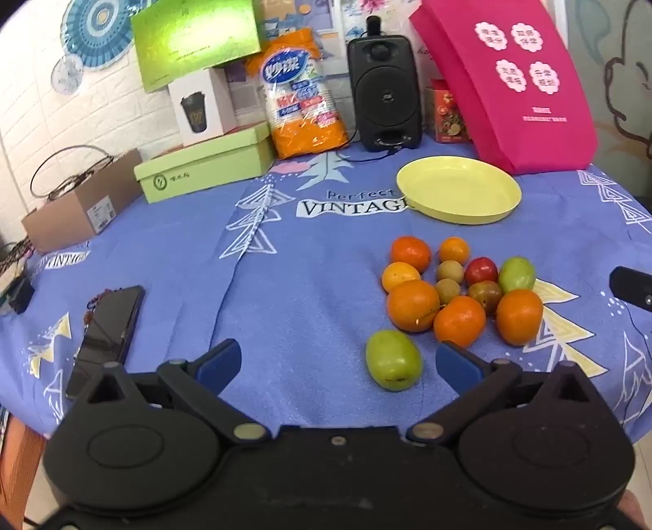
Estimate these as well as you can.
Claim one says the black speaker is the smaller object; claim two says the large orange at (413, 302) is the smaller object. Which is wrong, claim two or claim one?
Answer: Claim one.
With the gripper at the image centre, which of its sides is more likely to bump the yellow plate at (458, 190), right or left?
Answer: Right.
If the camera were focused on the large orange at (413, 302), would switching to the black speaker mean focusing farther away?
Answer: Yes.
